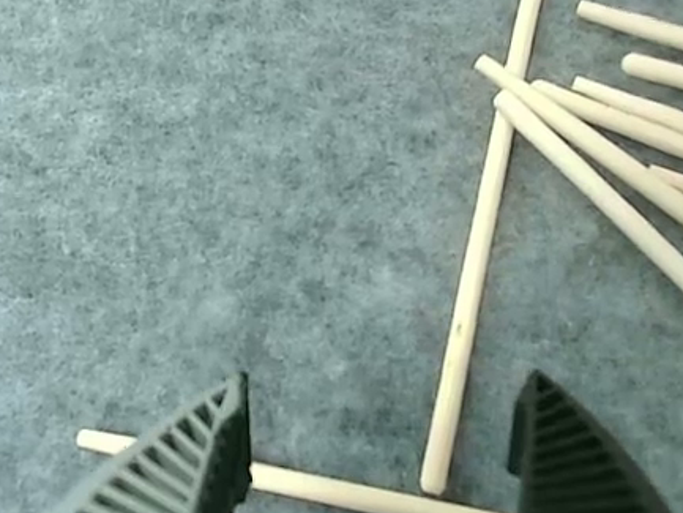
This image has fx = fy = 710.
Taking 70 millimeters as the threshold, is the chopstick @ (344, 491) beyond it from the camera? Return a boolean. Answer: True
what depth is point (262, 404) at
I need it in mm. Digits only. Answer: 175
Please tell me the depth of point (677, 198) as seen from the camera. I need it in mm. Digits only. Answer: 179
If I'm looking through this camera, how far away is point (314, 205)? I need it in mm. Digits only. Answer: 191
